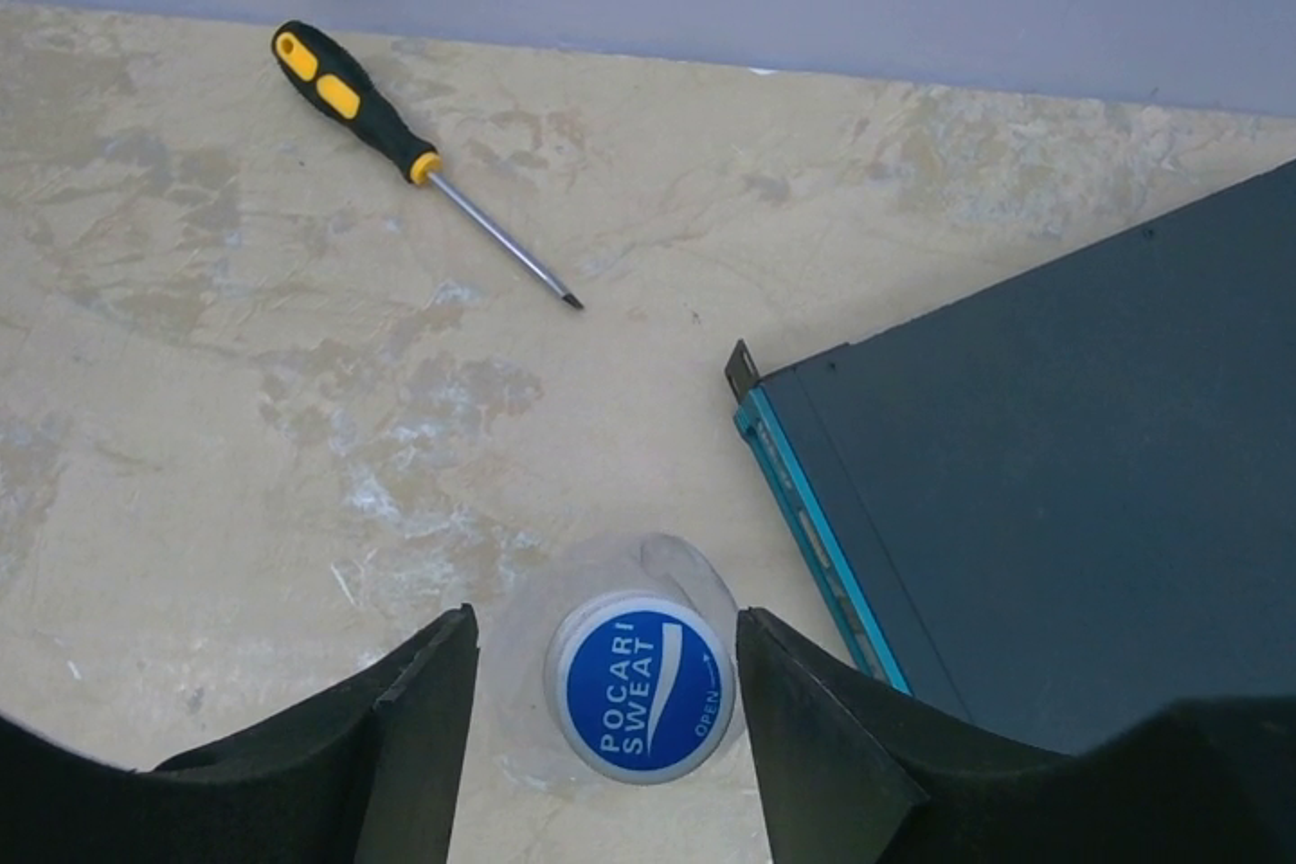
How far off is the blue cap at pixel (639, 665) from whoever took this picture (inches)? 4.8 in
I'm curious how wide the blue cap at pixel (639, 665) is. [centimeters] 2.9 cm
